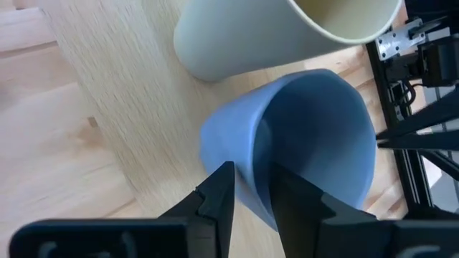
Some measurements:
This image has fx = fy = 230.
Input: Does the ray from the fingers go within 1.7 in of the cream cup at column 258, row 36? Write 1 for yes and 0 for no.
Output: 0
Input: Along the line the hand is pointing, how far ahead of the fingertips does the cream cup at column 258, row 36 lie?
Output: About 6 mm, forward only.
